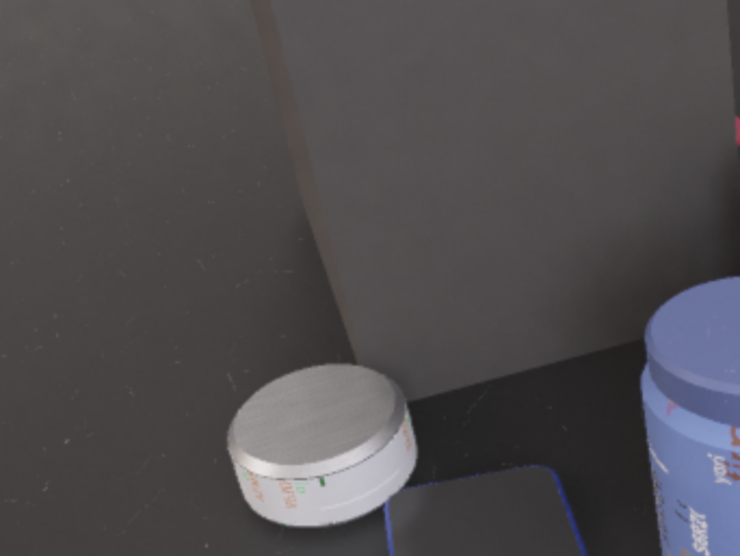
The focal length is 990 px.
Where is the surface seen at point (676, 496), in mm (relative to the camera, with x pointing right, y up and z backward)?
(96, -68, -328)

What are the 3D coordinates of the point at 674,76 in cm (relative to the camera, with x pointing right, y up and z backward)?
(14.0, 9.4, -46.8)

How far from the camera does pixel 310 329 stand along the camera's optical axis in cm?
60.3

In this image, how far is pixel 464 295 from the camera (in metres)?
0.497

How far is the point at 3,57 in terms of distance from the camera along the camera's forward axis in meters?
1.683

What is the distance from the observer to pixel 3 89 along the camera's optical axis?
143.5cm

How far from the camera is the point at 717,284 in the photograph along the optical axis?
0.342 meters

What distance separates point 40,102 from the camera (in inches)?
51.32

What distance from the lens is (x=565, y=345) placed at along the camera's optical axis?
520 mm

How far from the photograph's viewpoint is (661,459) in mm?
329

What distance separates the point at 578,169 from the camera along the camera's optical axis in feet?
1.572

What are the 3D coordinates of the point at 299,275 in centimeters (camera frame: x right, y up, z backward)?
(-4.8, 0.2, -67.1)
